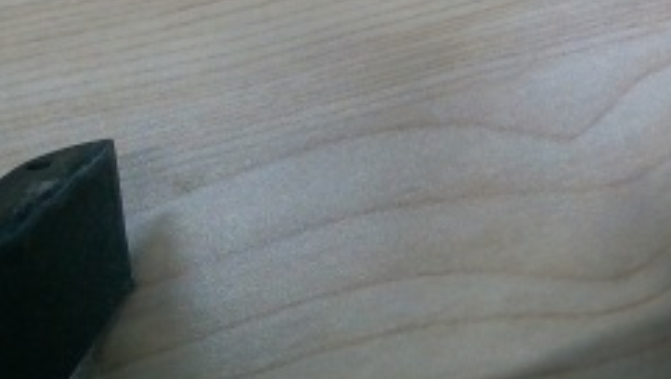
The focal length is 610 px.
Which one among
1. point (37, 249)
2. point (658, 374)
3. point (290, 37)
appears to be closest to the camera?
point (37, 249)

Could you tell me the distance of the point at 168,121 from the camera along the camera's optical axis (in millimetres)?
109

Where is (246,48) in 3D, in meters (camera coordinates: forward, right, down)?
(0.114, -0.017, -0.027)

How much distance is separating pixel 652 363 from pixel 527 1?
0.225 feet

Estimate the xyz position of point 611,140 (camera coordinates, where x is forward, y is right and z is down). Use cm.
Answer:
(10.5, 4.9, -0.9)

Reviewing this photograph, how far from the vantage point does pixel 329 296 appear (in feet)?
0.32

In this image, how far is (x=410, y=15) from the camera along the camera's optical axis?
0.377 feet

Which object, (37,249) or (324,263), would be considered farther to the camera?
(324,263)

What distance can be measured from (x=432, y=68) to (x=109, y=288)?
0.216 ft

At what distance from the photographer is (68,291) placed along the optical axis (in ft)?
0.25

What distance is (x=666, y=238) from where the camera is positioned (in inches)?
3.90

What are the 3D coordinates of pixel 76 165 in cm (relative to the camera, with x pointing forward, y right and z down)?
(7.8, -3.3, -0.3)

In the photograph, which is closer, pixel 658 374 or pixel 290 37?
pixel 658 374

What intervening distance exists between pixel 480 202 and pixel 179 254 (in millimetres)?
51

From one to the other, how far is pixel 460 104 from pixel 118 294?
6.5 cm

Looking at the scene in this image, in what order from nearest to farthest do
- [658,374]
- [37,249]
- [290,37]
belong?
[37,249]
[658,374]
[290,37]

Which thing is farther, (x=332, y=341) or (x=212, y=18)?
(x=212, y=18)

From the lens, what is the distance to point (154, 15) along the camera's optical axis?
117mm

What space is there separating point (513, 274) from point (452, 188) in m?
0.02

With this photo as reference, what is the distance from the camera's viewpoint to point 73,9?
118 millimetres

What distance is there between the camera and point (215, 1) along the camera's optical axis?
0.12 m

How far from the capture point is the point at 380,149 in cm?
10.6

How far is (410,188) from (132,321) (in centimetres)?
5.0
